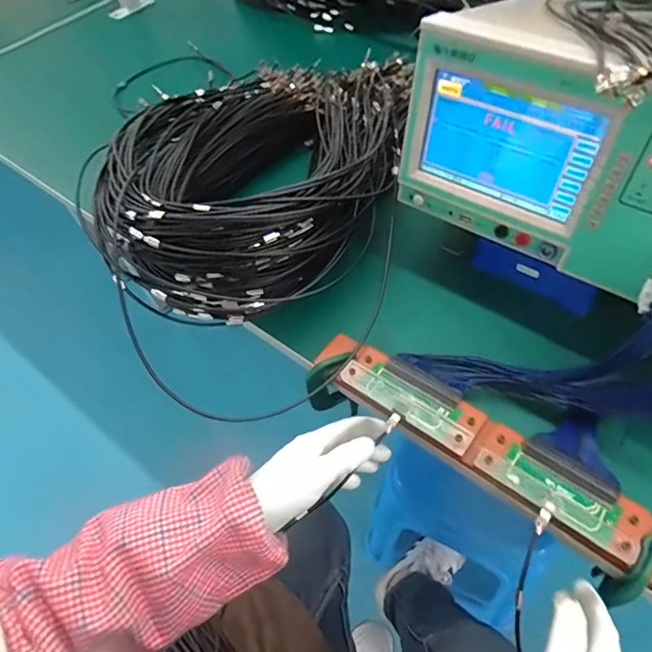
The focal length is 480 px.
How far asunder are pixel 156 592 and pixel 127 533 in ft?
0.161

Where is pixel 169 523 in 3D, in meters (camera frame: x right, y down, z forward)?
(-0.119, 0.152, 0.373)

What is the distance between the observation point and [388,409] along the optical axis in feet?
1.474

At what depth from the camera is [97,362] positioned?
87.29 inches

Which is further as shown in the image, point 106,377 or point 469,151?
point 106,377

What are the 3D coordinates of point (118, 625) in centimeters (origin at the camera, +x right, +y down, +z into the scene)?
(-14.4, 21.0, 34.1)

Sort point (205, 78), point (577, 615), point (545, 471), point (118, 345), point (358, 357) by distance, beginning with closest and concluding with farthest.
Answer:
point (577, 615) < point (545, 471) < point (358, 357) < point (205, 78) < point (118, 345)

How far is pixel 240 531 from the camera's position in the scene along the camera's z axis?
1.191 feet

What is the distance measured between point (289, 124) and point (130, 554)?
56.0cm

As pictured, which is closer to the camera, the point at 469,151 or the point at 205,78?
the point at 469,151

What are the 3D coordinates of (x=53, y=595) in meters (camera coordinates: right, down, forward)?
(-0.190, 0.190, 0.347)

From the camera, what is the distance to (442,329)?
600 millimetres

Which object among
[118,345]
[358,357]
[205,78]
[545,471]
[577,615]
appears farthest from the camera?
[118,345]

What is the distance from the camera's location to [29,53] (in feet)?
3.235

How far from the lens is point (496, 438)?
0.426m

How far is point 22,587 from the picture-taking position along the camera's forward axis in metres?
0.347

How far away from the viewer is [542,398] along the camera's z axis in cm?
44.0

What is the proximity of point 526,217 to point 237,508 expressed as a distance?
1.178 ft

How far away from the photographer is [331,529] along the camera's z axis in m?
0.580

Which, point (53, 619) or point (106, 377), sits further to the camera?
point (106, 377)

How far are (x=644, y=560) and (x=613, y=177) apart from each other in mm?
303

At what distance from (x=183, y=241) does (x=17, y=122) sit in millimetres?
943

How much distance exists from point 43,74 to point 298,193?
90.4 cm
